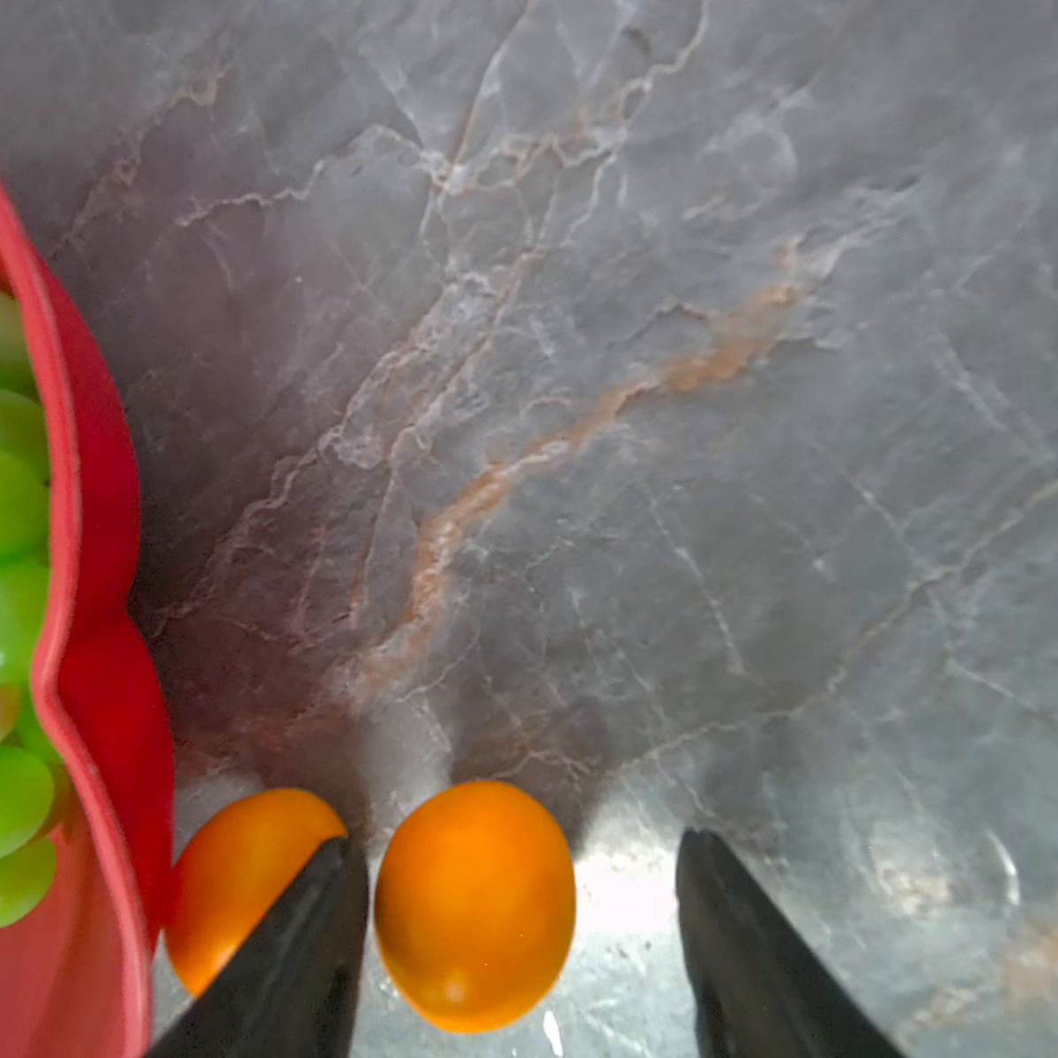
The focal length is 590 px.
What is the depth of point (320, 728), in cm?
12.4
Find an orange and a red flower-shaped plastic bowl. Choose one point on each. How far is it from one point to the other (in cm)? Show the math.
Orange: pixel (475, 905), depth ~ 8.8 cm
Red flower-shaped plastic bowl: pixel (34, 989), depth ~ 11.9 cm
Offset in the image plane ~ 9.7 cm
Depth offset = 11.9 - 8.8 = 3.1 cm
Total distance = sqrt(offset in the image plane**2 + depth offset**2) = sqrt(9.7**2 + 3.1**2) = 10.2 cm
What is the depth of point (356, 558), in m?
0.116
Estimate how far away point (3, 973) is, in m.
0.130
